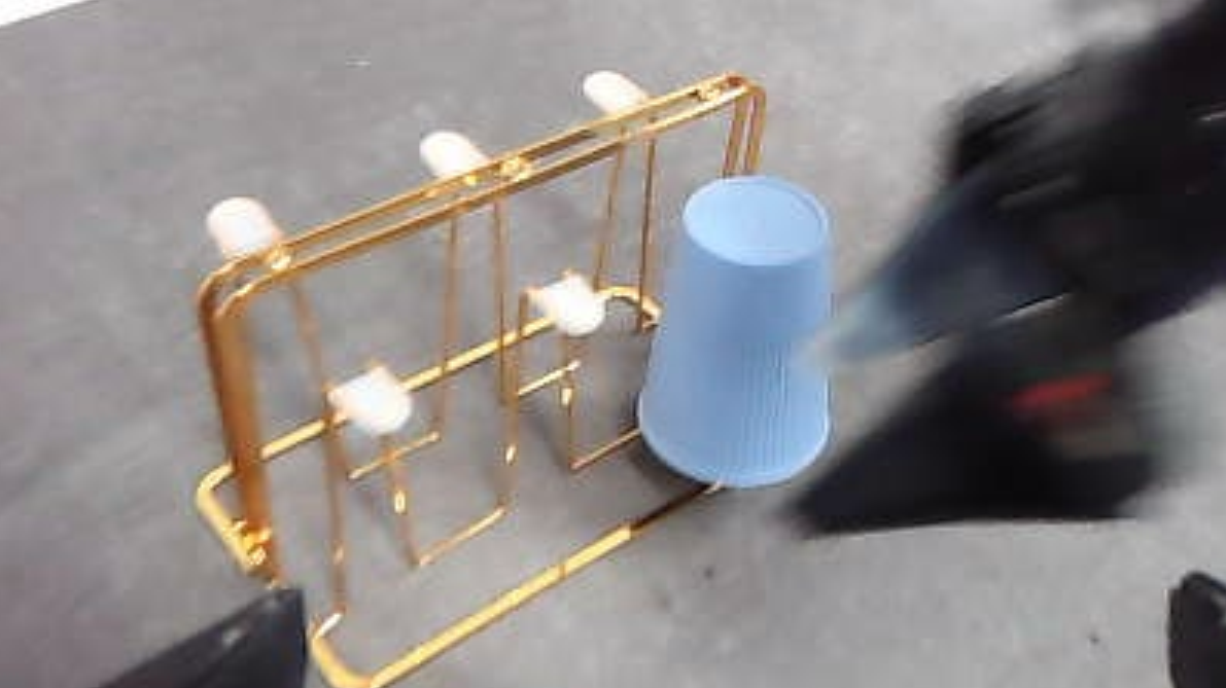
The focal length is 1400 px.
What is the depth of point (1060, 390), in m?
0.308
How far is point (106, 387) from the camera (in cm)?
63.4
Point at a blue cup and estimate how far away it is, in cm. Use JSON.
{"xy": [733, 396], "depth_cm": 55.0}
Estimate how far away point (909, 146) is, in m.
0.828
